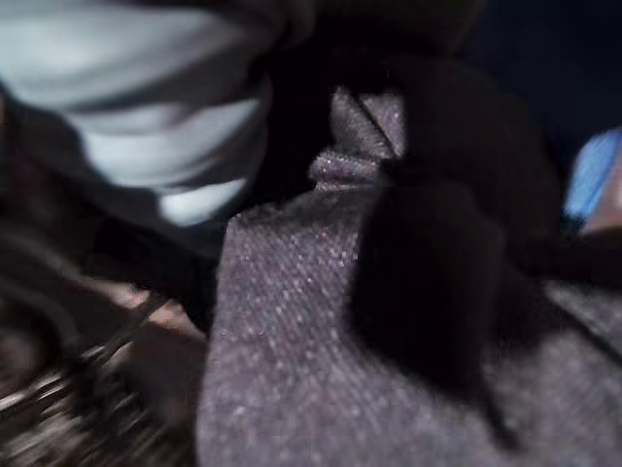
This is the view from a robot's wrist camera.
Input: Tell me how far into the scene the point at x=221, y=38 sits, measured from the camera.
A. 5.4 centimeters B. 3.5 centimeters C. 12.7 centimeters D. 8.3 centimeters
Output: A
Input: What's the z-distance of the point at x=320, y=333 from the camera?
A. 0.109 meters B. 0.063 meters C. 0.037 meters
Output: B
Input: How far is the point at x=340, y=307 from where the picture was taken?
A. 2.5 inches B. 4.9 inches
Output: A
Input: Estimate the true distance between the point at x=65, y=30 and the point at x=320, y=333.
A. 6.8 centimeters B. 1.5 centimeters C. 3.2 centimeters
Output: A
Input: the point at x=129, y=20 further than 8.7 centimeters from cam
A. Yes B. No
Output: B
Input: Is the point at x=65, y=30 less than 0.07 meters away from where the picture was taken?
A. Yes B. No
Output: A
